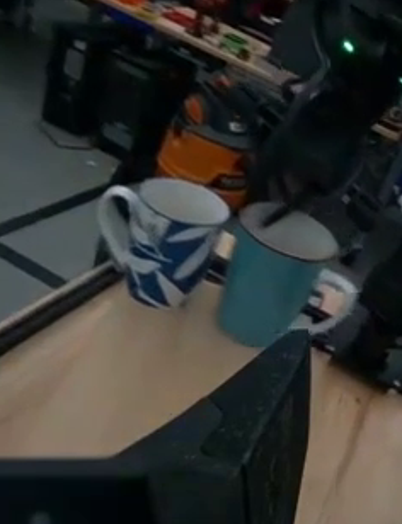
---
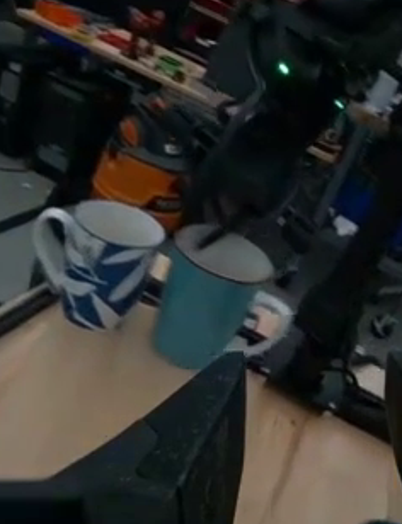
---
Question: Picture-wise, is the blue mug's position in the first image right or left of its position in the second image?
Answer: right

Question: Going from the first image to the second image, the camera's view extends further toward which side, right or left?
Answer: right

